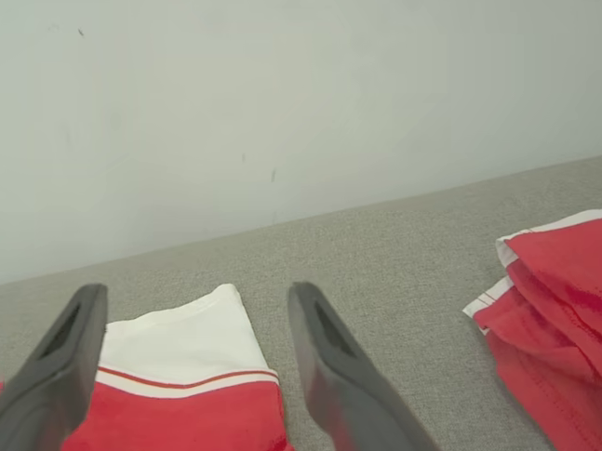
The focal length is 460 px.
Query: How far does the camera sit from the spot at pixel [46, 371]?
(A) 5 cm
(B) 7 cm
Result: B
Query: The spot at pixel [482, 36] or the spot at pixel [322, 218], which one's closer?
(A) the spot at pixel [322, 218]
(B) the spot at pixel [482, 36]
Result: A
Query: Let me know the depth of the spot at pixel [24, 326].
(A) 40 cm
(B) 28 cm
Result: A
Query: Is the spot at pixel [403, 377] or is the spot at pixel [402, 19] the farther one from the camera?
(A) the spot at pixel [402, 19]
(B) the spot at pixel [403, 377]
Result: A
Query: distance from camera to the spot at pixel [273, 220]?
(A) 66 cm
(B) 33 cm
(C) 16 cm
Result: A
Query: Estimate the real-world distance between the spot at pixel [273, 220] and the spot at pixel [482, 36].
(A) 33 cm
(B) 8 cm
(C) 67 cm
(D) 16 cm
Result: A
